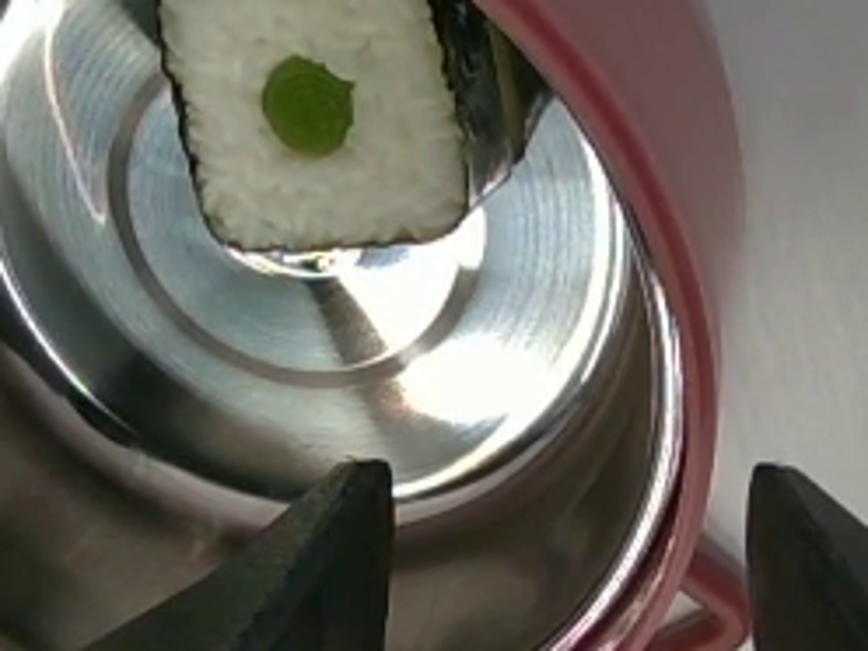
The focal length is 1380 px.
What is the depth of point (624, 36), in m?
0.160
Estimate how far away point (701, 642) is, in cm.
24.7
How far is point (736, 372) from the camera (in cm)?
22.8
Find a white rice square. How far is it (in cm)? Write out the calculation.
Pixel: (316, 96)
Edges: (188, 115), (449, 91)
Apparent size = √((449 - 188)² + (115 - 91)²) = 262 px
Physical size ≈ 3.8 cm
Depth = focal length × physical size / apparent size = 1380 × 3.8 / 262 = 20.0 cm
